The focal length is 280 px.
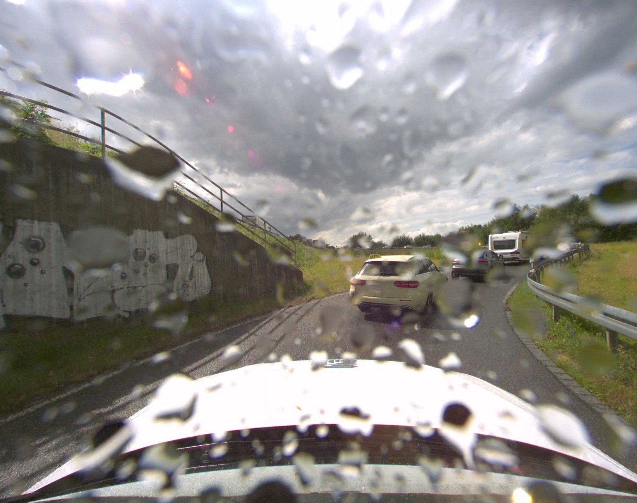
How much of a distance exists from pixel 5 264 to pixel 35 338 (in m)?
1.31

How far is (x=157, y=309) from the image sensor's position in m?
7.34

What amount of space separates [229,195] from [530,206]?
296 feet

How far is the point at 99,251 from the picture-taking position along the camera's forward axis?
619cm

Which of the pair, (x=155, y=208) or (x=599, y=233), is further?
(x=599, y=233)

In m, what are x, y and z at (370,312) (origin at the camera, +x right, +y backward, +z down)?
(1.21, -6.46, 1.40)

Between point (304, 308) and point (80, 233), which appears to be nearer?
point (80, 233)

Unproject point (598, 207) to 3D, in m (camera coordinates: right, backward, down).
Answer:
(59.40, -57.26, -9.12)

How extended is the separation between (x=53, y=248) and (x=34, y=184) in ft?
3.72

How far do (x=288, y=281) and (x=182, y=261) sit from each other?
4.96m

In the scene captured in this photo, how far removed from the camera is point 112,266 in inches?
253

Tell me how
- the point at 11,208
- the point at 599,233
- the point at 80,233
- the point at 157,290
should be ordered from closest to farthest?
the point at 11,208, the point at 80,233, the point at 157,290, the point at 599,233

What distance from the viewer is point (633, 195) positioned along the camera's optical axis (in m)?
53.8

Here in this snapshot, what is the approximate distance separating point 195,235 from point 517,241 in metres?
22.4

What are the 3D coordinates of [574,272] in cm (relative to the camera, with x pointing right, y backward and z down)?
(1330, -1405, 108)

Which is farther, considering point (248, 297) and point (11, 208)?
point (248, 297)

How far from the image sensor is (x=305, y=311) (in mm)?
7618

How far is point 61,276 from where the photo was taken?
5499 millimetres

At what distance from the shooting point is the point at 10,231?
15.9 ft

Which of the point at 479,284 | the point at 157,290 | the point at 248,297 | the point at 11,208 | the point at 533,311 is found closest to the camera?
the point at 11,208

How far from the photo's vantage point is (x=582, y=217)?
55.4m

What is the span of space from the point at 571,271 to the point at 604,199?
209 feet

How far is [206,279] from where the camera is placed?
8.76 meters
